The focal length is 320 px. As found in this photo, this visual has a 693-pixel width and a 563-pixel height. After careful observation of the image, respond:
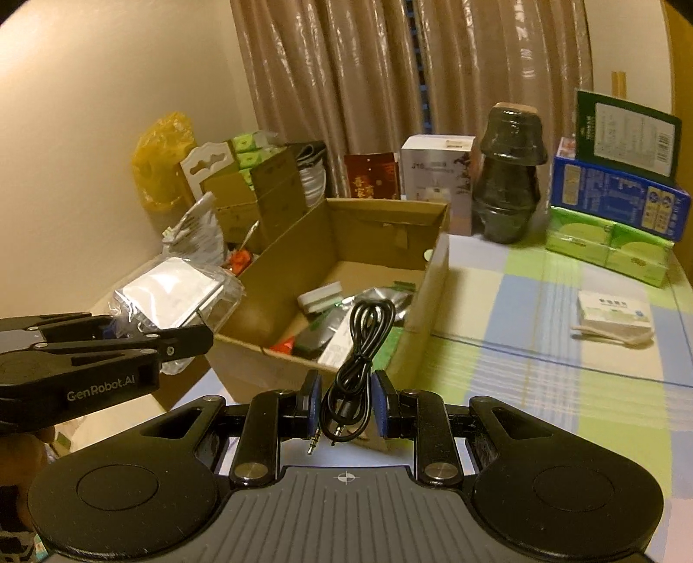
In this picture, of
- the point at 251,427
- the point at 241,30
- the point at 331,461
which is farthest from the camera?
the point at 241,30

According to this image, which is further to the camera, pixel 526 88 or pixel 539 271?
pixel 526 88

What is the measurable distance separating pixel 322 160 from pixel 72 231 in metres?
1.268

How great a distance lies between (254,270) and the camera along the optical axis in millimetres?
390

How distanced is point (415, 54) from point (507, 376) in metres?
1.471

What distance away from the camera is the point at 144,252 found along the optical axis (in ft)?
4.579

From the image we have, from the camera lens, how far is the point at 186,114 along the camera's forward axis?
1355mm

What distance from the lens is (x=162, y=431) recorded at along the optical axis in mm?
70

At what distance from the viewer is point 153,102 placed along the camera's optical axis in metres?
1.168

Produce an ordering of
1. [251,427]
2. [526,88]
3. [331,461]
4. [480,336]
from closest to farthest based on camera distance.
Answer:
1. [251,427]
2. [331,461]
3. [480,336]
4. [526,88]

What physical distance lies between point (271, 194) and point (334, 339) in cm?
100.0

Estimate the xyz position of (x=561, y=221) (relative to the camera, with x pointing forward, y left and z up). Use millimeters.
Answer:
(475, -392, 139)

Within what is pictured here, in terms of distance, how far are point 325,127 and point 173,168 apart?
796 millimetres

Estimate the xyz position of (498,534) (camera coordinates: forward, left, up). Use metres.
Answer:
(0.038, -0.025, -0.039)

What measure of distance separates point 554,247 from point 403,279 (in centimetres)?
30.8

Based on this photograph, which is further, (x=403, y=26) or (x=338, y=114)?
(x=338, y=114)

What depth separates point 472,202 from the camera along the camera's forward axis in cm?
55.9

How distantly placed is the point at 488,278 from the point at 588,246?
0.720ft

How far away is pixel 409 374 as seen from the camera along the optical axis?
1.064 ft

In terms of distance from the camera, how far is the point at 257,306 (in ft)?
1.330

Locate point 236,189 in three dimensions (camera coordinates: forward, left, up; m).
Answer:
(1.131, 0.408, 0.415)

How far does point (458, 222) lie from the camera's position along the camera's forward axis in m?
0.598

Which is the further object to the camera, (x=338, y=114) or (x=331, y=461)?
(x=338, y=114)
